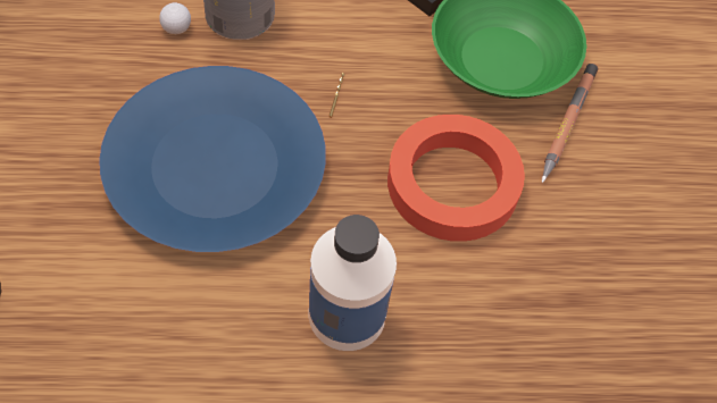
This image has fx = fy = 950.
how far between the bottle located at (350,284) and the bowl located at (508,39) 14.1 inches
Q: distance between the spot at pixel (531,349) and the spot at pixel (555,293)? 2.1 inches
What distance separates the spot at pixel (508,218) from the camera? 31.3 inches
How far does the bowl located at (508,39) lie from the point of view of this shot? 35.3 inches
